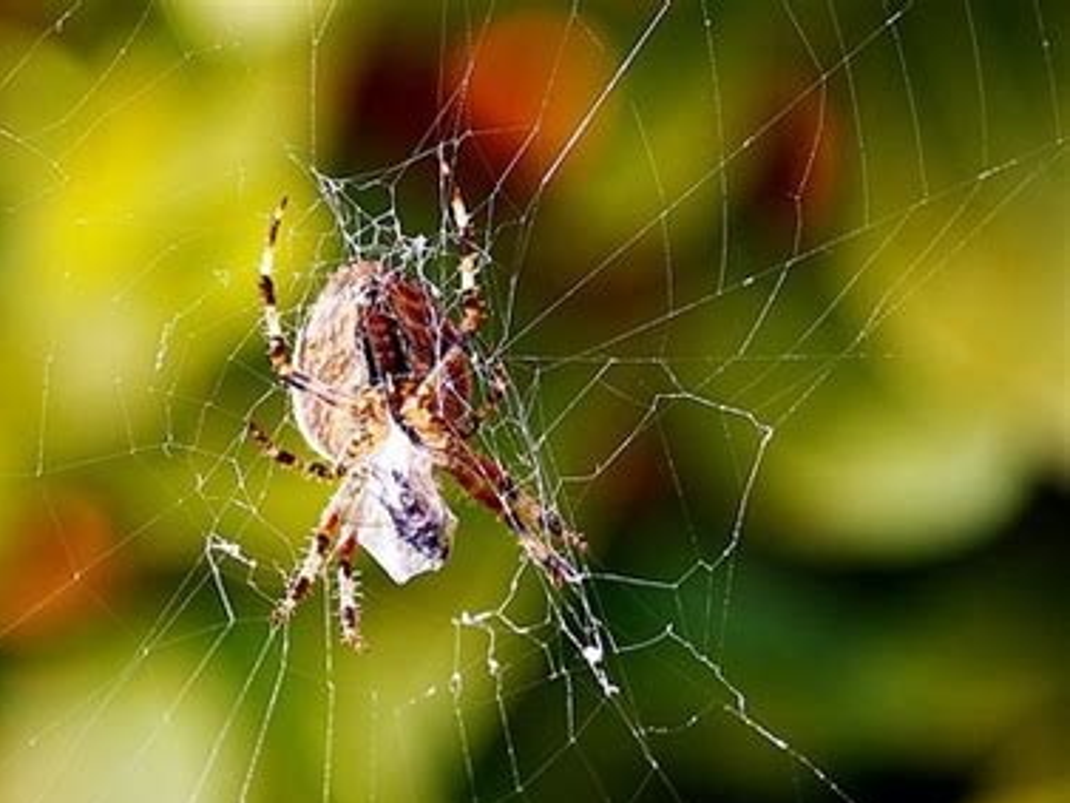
Of the spider and the surface at (174, 489), the one with the larger depth is the spider.
From the look of it, the surface at (991, 333) is 0.144 m from the camera.
The camera is separated from the surface at (719, 673) by 0.151 m.
From the lens, the surface at (1054, 438) is about 0.144 m away.
